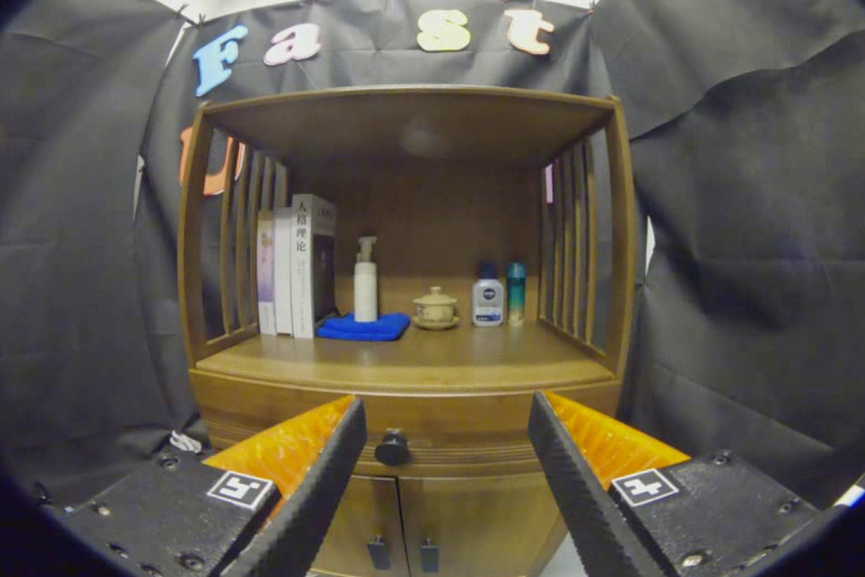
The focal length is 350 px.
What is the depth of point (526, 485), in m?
0.35
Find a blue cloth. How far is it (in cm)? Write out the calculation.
Location: (339, 327)
Opposite edges: (319, 328), (407, 326)
Size in the image = sqrt((407 - 319)^2 + (328 - 326)^2) = 88 px
Real size: about 15.3 cm
Distance = focal length * real size / size in the image = 350 * 15.3 / 88 = 60.9 cm
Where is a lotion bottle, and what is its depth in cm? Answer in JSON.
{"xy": [364, 272], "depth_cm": 66.1}
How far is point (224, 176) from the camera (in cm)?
92.5
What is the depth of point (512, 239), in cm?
71.7
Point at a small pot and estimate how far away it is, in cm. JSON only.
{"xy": [432, 305], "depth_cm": 63.5}
